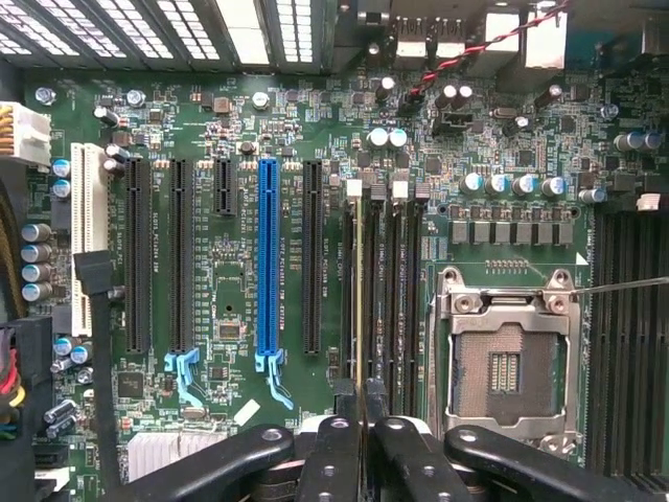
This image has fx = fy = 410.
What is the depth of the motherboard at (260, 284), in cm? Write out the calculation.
Real size: about 26.9 cm
Edges: (34, 285), (590, 283)
Apparent size = sqrt((590 - 34)^2 + (285 - 283)^2) = 556 px
Distance from the camera = focal length * real size / apparent size = 410 * 26.9 / 556 = 19.8 cm
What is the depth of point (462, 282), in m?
0.20
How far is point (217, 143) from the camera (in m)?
0.20
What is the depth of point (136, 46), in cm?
17.1
